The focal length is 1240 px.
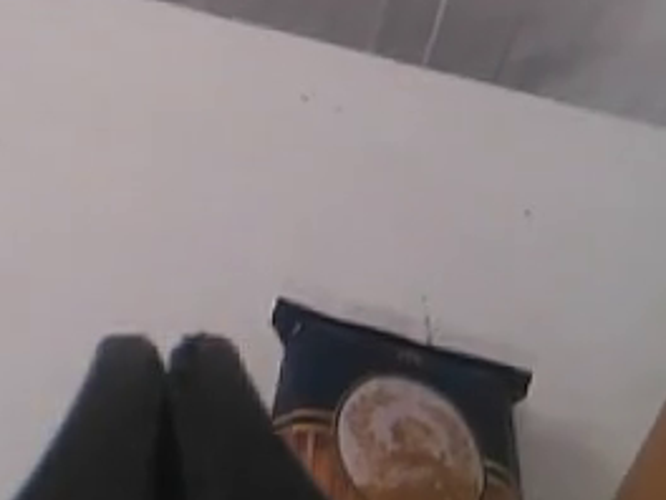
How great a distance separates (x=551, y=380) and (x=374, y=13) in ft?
1.227

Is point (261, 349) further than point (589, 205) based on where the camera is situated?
No

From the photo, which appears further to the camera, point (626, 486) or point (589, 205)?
point (589, 205)

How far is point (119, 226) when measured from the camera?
1.780 feet

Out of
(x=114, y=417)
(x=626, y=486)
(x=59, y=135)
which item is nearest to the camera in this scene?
(x=114, y=417)

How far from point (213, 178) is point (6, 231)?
11.7 cm

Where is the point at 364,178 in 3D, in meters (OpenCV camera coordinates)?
(0.016, -0.036, 0.637)

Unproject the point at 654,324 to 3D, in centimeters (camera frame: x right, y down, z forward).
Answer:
(14.3, 3.1, 60.1)

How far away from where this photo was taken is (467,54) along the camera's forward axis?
33.85 inches

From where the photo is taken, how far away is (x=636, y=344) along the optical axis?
58.4cm

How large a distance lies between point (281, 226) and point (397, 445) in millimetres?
167

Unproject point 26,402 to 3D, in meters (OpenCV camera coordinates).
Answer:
(-0.108, 0.055, 0.440)

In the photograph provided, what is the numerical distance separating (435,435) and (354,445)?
32mm

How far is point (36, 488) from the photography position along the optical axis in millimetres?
89

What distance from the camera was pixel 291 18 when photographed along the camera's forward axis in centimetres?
85.4

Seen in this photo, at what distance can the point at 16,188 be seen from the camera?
543 millimetres

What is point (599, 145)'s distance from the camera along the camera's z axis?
2.425 feet

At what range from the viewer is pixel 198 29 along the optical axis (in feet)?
2.384

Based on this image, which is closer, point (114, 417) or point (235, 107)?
point (114, 417)

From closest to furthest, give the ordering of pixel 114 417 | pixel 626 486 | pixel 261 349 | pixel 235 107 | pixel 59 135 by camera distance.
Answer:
pixel 114 417 → pixel 626 486 → pixel 261 349 → pixel 59 135 → pixel 235 107

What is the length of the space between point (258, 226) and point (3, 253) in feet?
0.408

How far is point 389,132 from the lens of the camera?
68.5cm

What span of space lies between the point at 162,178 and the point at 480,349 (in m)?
0.171
